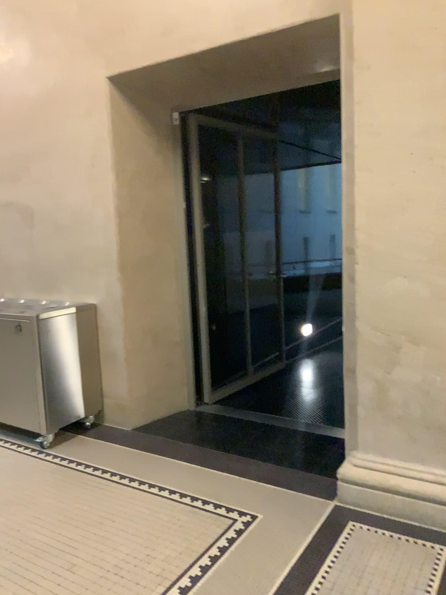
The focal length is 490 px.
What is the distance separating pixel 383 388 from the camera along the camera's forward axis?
2.65 metres

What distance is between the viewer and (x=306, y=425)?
381 centimetres

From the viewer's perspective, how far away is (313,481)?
9.85 ft

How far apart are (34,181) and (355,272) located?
9.60 ft

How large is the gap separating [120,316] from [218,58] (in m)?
1.98

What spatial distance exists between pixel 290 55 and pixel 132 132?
1.32 metres

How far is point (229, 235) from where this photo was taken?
4629mm

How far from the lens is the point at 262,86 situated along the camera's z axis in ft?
11.4

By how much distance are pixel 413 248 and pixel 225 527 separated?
1.72m

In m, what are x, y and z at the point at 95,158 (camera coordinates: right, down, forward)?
(-0.98, -1.02, 3.81)

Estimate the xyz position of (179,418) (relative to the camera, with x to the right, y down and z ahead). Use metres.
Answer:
(-0.36, 1.06, 4.13)

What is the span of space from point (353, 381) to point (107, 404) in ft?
7.05

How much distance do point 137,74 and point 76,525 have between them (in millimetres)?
2928

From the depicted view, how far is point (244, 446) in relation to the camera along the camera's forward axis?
3.58 metres

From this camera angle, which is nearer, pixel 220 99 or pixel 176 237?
pixel 220 99

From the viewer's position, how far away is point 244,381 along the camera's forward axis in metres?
4.86

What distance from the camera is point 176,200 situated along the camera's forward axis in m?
4.12

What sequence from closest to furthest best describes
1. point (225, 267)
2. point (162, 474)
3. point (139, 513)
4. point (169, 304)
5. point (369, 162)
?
point (369, 162) < point (139, 513) < point (162, 474) < point (169, 304) < point (225, 267)

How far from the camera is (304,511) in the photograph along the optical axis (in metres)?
2.69

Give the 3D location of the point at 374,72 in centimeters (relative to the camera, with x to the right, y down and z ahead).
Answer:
(77, -111, 252)

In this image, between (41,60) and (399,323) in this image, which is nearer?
(399,323)

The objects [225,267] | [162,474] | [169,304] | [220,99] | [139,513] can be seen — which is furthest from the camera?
[225,267]
